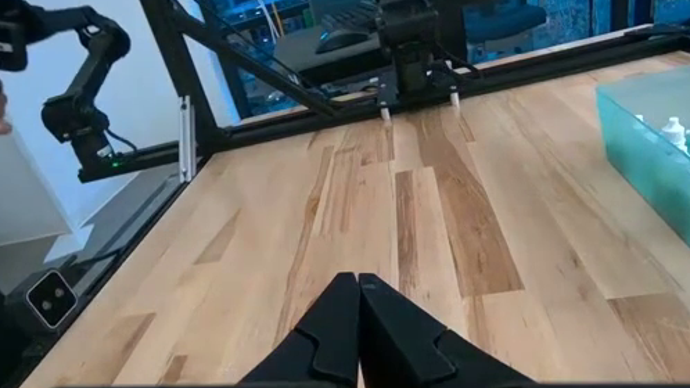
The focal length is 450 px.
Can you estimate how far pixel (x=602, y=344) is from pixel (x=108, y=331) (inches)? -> 14.4 in
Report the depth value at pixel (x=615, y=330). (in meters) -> 0.260 m
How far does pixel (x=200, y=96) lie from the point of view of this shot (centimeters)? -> 73.7 cm
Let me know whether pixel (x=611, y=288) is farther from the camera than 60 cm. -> nope
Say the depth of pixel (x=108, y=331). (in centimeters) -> 36.5 cm
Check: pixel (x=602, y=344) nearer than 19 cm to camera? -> nope
